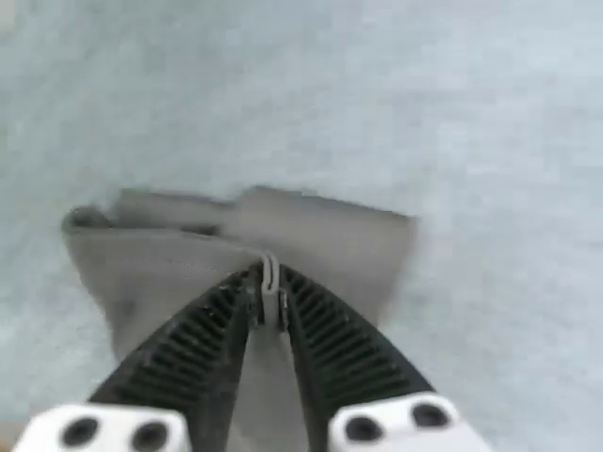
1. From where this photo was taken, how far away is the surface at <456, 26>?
15.7 cm.
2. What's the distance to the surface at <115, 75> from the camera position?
15.6 cm.
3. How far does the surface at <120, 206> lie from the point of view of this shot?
17.4 cm.
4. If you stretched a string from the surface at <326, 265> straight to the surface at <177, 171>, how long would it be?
7.1 cm.
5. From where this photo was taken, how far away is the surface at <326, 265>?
17.7 cm.
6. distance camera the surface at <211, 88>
16.0 cm.
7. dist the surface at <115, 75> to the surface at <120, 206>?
5.1 cm.
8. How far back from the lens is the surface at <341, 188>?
17.9 cm.
